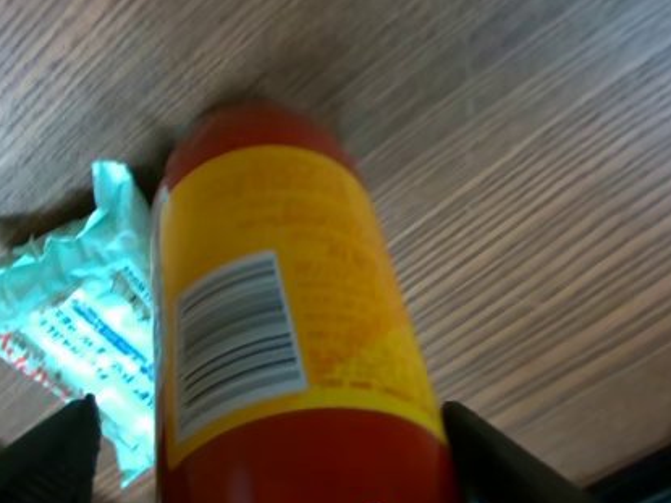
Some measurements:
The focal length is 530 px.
Checking the bottle against the package at pixel (54, 304), the one nearer my gripper is the bottle.
